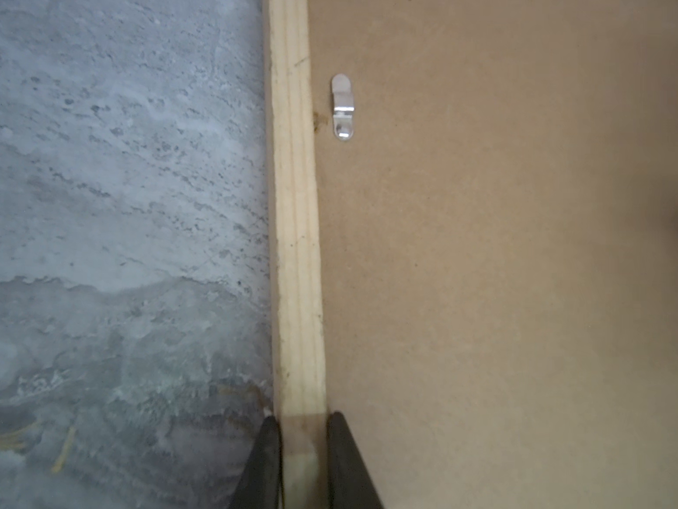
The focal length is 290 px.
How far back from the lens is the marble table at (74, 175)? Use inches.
3.6 inches.

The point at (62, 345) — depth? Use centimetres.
8.3 centimetres.

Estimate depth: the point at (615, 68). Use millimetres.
164 millimetres.

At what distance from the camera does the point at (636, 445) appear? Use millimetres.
137 millimetres.

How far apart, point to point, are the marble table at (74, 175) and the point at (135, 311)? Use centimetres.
4.8 centimetres.

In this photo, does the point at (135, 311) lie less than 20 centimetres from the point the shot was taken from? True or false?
True.

